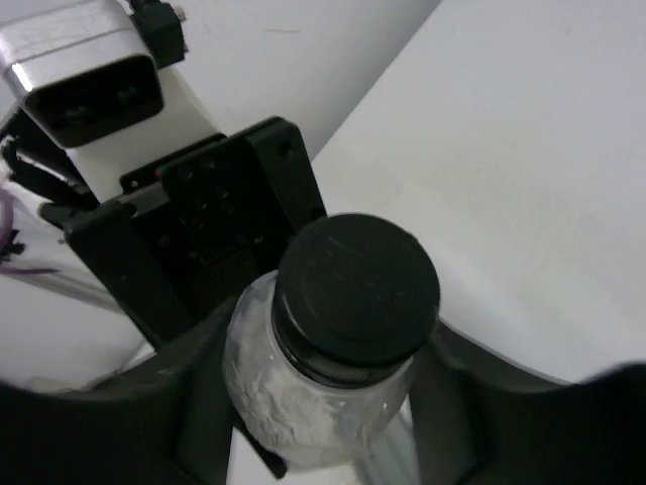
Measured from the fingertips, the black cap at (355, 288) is 6cm away.
